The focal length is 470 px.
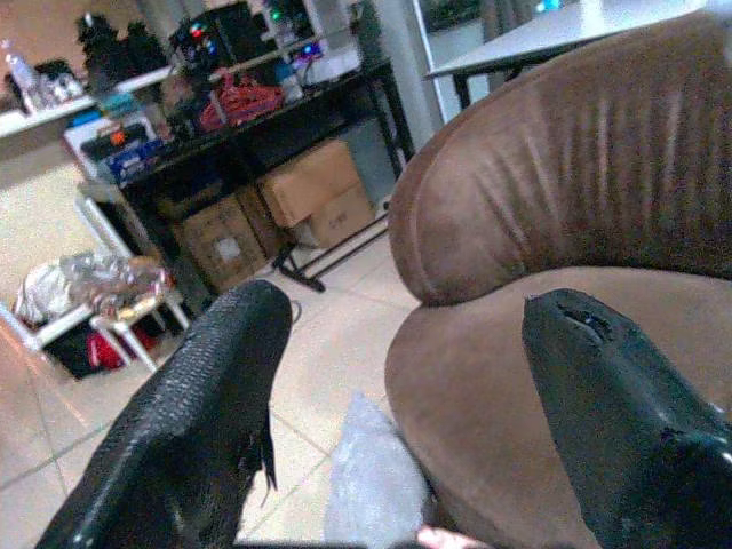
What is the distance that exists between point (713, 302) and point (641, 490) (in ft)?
2.578

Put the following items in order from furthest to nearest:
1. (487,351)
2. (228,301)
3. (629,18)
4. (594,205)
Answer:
(629,18)
(594,205)
(487,351)
(228,301)

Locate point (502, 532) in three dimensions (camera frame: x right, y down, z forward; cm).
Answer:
(15.8, 31.2, 56.5)

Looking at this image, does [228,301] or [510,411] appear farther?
[510,411]

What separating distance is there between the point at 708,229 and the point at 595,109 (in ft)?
0.876

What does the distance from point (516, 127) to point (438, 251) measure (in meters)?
0.270

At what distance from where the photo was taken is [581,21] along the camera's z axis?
1.142m

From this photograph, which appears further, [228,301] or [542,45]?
[542,45]

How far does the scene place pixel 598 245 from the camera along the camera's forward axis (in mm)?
859

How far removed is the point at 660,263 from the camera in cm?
80.3

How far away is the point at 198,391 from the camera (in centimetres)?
6.4

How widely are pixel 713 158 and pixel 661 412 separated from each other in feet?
2.670

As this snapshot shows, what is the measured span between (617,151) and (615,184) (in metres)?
0.055

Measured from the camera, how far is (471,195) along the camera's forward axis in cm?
86.9

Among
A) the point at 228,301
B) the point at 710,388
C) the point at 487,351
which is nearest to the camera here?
the point at 228,301

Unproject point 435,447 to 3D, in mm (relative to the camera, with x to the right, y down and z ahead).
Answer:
(89, 244, 660)

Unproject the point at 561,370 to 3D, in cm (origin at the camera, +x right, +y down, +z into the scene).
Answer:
(3.5, 1.8, 8.7)

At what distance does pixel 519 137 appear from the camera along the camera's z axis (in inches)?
34.05

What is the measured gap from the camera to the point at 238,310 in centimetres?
8.3

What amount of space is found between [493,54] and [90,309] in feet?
5.350

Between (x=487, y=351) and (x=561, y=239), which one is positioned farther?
(x=561, y=239)

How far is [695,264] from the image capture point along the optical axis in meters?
0.763

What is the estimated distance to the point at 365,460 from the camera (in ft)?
2.307
